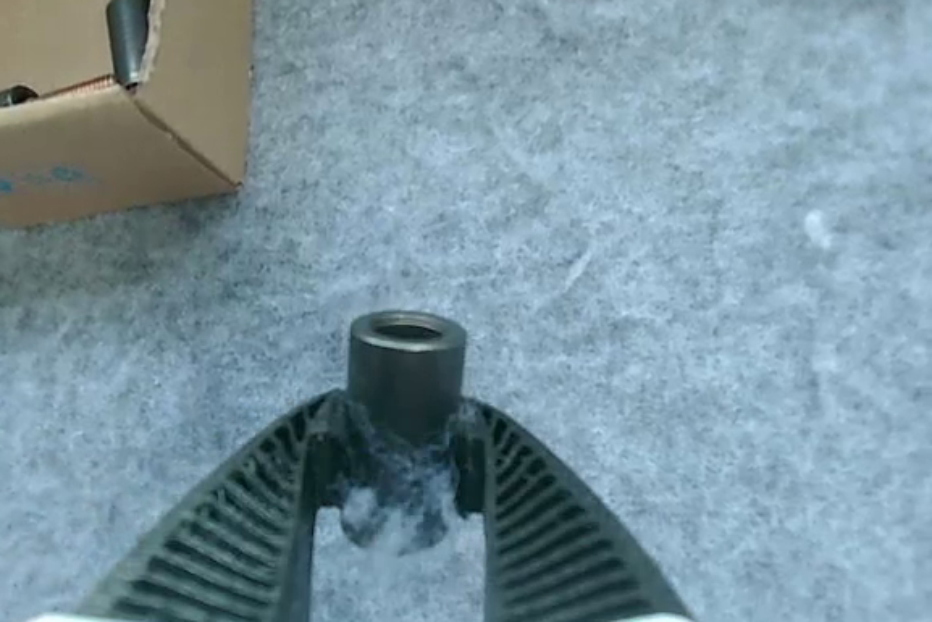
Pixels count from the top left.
Operator: How wide do my fingers need to spread to hold the dark sleeve?
Robot: 0.018m
